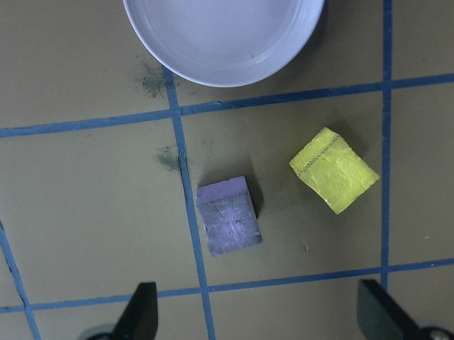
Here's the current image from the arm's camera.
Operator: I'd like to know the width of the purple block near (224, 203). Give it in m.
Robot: 0.054 m
